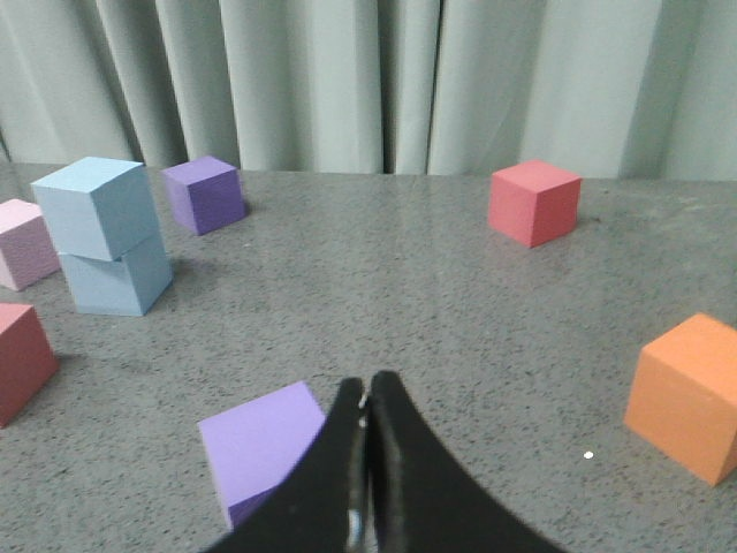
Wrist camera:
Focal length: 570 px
Question: Depth estimate for the spot at column 540, row 489, please.
A: 164 millimetres
B: 329 millimetres
C: 660 millimetres
Answer: B

Question: Is the spot at column 685, row 384 more in the foreground than the spot at column 166, row 256?
A: Yes
B: No
Answer: A

Question: How far is the spot at column 268, row 156 from where the picture was taken?
A: 1456 millimetres
B: 2743 millimetres
C: 5164 millimetres
D: 773 millimetres
Answer: D

Question: Compute the depth of the spot at column 168, row 408 in camera coordinates.
A: 276 millimetres
B: 399 millimetres
Answer: B

Question: Checking: how far is the spot at column 344, row 279 from my camera right now?
A: 207 millimetres
B: 331 millimetres
C: 528 millimetres
D: 842 millimetres
Answer: C

Question: depth from camera for the spot at column 554, row 188
A: 538 millimetres
B: 1080 millimetres
Answer: A

Question: Distance, the spot at column 168, row 408 to the spot at column 344, row 279?
A: 195 millimetres
B: 385 millimetres
Answer: A

